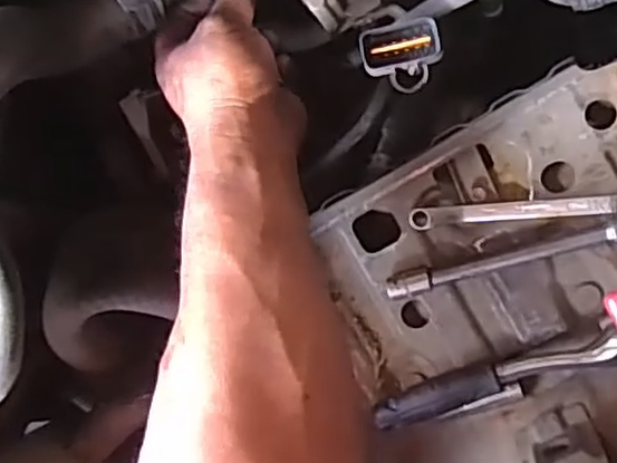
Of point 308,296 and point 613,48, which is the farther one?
point 613,48

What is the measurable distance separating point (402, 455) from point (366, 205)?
0.613 feet

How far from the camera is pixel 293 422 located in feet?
1.12

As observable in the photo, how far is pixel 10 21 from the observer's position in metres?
0.40

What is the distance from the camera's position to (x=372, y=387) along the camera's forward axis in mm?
524

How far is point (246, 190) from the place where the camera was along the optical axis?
393mm

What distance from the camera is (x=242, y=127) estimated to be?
0.40m

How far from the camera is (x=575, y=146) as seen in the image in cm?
47.4

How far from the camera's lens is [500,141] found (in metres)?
0.49

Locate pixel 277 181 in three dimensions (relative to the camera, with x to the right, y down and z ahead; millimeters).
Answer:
(-17, -28, 403)

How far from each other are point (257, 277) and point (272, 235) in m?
0.03

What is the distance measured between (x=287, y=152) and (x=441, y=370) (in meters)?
0.20

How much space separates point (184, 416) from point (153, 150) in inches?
9.82

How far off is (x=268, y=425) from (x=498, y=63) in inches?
15.55

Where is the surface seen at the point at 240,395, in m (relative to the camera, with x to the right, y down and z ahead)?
(-0.031, 0.074, 0.341)

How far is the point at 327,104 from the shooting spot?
57.0cm

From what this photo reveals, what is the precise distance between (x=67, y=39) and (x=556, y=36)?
391 millimetres

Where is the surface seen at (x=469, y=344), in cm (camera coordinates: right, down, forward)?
(11.0, 7.6, 50.8)

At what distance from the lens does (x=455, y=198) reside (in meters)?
0.50

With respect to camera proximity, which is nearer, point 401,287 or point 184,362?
point 184,362

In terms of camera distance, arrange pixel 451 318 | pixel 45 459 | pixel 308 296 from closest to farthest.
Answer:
pixel 308 296 < pixel 45 459 < pixel 451 318

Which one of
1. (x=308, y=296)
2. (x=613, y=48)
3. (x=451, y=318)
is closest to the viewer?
(x=308, y=296)

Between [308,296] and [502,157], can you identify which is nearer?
[308,296]
